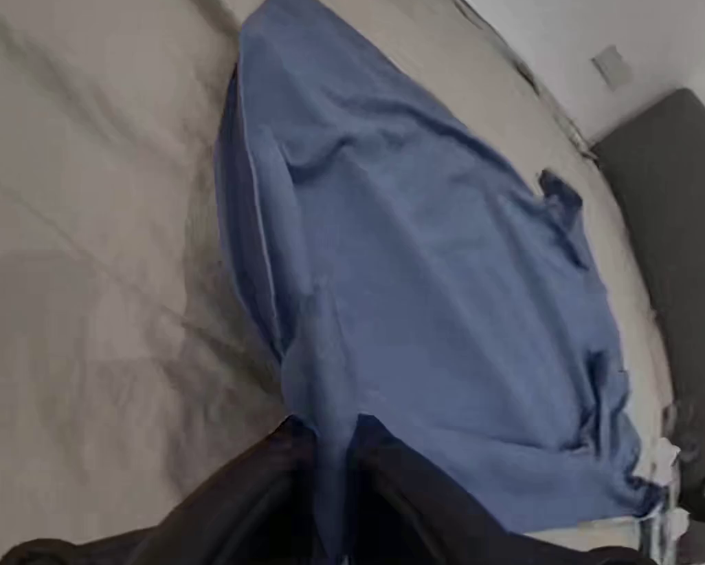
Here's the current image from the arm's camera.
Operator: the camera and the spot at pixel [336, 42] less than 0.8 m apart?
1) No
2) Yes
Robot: 2
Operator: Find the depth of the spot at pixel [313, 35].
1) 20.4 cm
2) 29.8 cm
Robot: 2
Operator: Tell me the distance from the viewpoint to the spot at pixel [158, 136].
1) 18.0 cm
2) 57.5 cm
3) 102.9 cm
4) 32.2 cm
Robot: 1
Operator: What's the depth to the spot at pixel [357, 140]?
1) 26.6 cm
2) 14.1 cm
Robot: 1
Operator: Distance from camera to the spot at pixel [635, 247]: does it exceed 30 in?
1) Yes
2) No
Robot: 1
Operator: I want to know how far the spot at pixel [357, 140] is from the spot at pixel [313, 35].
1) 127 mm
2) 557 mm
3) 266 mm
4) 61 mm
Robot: 1
